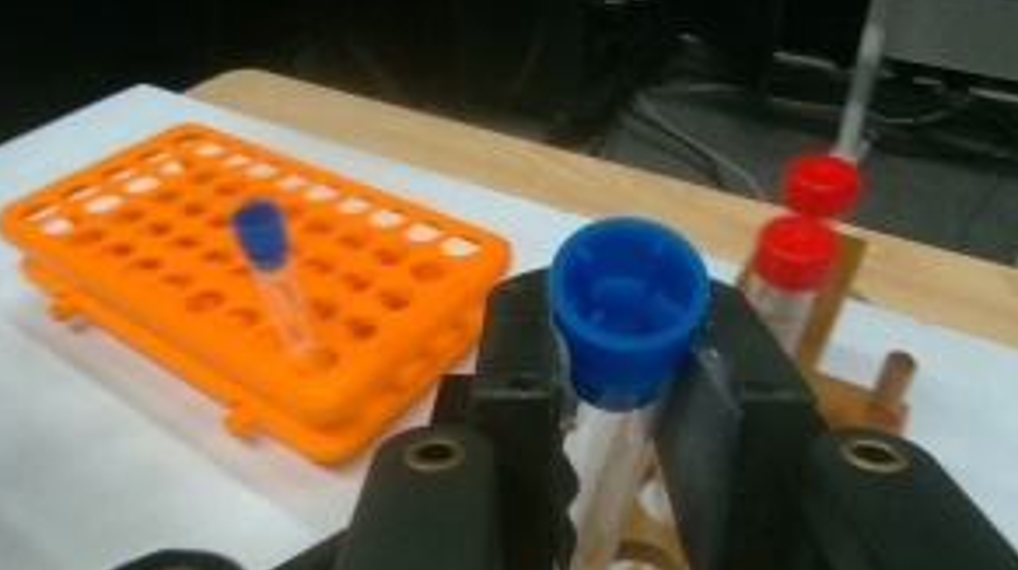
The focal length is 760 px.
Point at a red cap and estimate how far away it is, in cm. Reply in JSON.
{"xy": [820, 183], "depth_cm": 22.0}
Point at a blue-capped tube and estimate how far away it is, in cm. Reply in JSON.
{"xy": [260, 229], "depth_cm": 23.7}
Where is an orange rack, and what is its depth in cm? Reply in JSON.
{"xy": [134, 264], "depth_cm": 34.3}
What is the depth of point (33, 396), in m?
0.345
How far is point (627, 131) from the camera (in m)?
1.877
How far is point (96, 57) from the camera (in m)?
1.241
